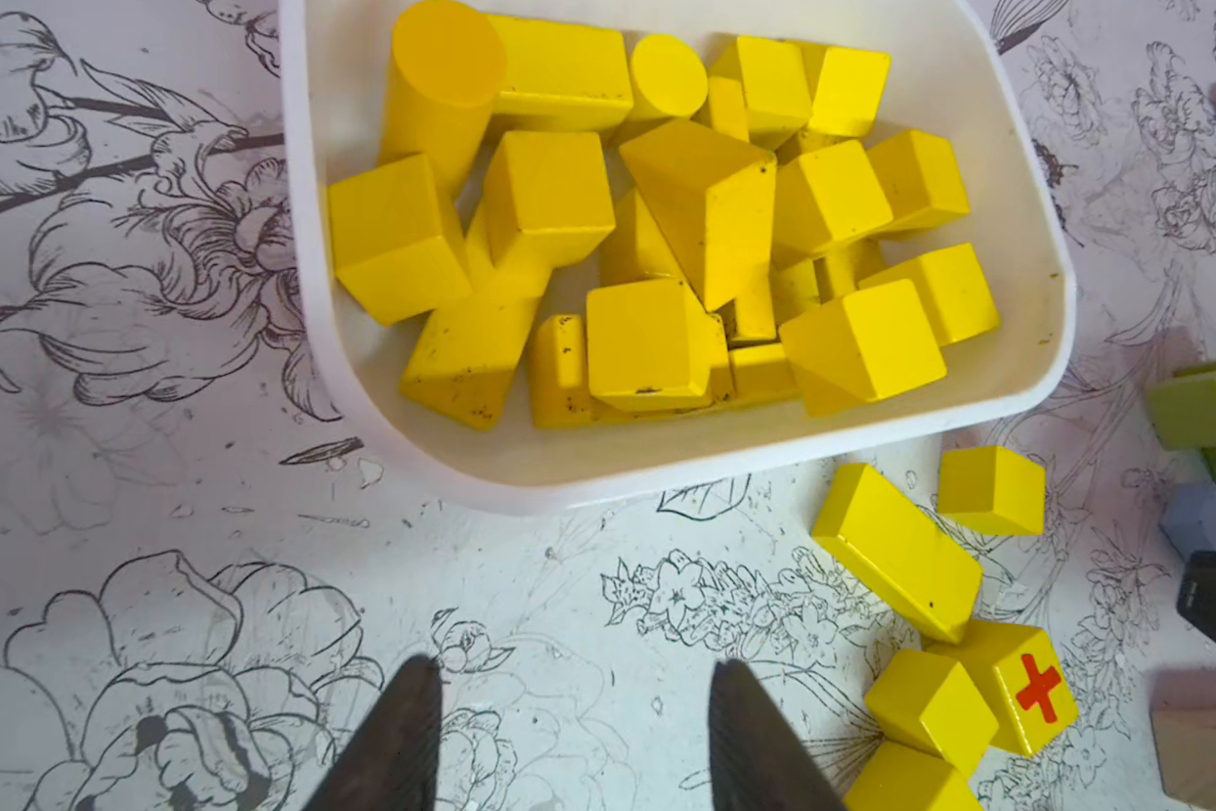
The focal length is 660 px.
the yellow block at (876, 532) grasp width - 1.3 inches
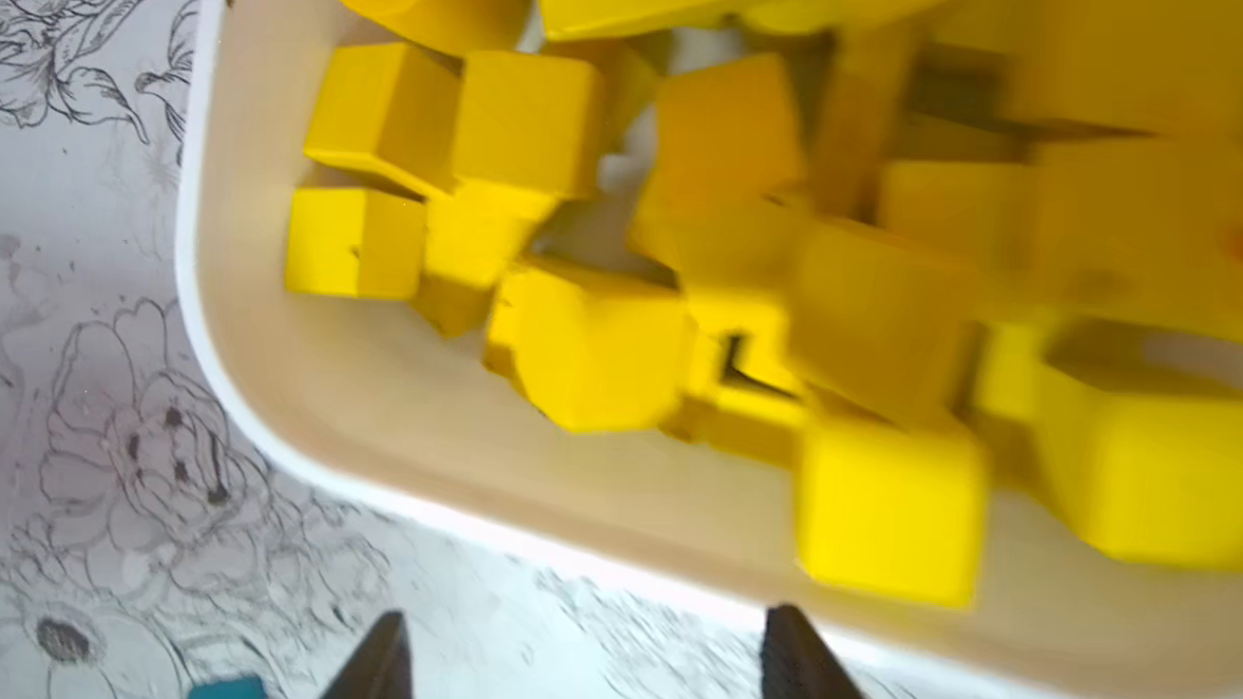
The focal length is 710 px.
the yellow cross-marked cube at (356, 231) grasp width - 1.3 inches
